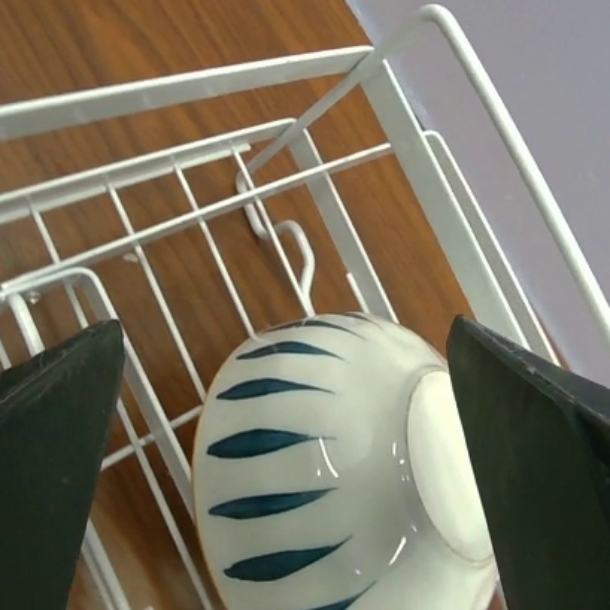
<question>What's the remaining forward stroke to the dish rack at (491, 288) (cm)?</question>
<answer>3.4cm.</answer>
<question>In a straight line, how far is the white bowl at (339, 497) from the fingertips (cm)?</question>
<answer>4.3cm.</answer>
<question>Align with the dish rack at (491, 288): left or right?</question>
<answer>Right.</answer>
